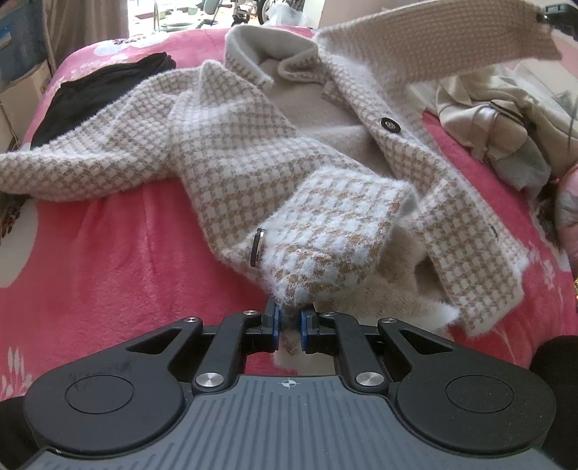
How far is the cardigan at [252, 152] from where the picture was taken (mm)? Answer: Estimated at 237 mm.
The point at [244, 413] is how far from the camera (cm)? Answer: That's 5.0 cm.
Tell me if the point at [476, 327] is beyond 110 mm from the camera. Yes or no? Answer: Yes
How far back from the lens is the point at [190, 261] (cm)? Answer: The depth is 20.2 cm.
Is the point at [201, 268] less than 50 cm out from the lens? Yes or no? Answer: Yes
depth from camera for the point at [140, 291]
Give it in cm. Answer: Looks like 18.1 cm.
